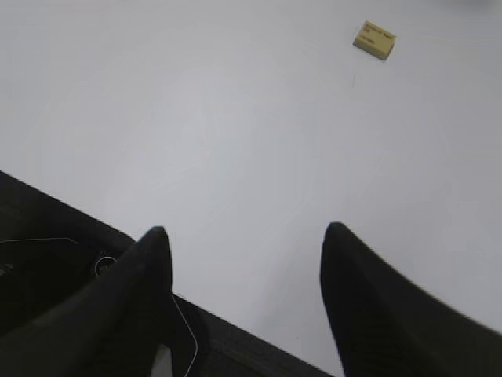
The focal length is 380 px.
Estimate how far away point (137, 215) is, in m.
0.315
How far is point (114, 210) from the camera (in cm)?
31.5
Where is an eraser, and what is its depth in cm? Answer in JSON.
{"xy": [373, 39], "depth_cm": 34.5}
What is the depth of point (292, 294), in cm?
30.8
